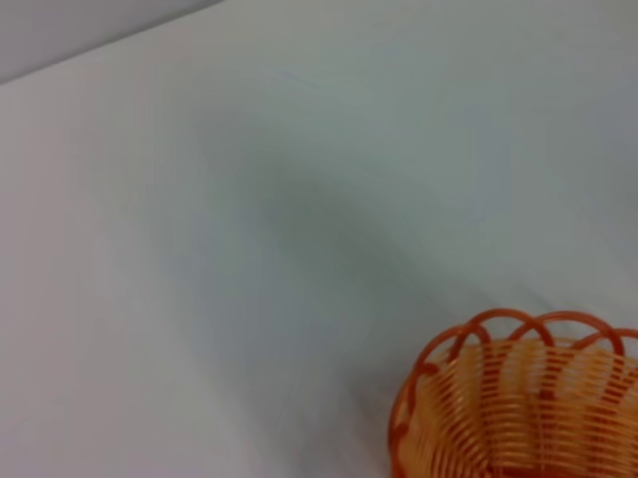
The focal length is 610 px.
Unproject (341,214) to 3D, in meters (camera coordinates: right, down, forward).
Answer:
(0.015, -0.014, 0.315)

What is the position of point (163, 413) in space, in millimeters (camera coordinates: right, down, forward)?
(-60, 70, 249)

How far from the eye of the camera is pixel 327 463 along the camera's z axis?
0.248 metres

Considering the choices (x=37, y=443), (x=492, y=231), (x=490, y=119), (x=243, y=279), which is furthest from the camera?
(x=490, y=119)

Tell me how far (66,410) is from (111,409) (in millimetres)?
17

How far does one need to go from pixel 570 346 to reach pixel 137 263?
0.684 ft

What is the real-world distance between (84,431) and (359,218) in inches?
6.36

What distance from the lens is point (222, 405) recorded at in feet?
0.833

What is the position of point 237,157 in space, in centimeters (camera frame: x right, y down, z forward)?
(-4.0, -4.5, 32.5)

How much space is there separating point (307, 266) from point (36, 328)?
123mm

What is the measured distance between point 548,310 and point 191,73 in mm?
234

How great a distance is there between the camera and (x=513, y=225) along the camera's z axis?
32.8 cm

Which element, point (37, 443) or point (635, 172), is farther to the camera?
point (635, 172)

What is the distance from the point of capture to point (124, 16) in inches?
13.42

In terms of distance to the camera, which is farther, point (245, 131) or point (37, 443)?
point (245, 131)

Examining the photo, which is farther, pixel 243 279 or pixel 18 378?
pixel 243 279

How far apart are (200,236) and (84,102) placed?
10.5cm

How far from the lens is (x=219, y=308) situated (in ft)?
0.909

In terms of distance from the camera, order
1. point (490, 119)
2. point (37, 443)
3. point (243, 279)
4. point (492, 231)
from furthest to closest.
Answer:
1. point (490, 119)
2. point (492, 231)
3. point (243, 279)
4. point (37, 443)

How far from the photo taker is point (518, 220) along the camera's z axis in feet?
1.083

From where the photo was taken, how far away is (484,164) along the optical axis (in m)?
0.349

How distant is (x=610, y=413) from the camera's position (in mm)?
262

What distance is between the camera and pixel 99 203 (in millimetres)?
298
